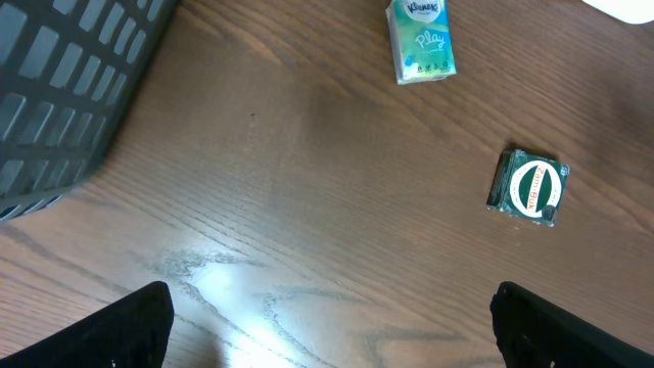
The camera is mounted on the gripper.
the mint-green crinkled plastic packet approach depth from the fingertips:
262mm.
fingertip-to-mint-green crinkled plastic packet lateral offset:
Right 81mm.
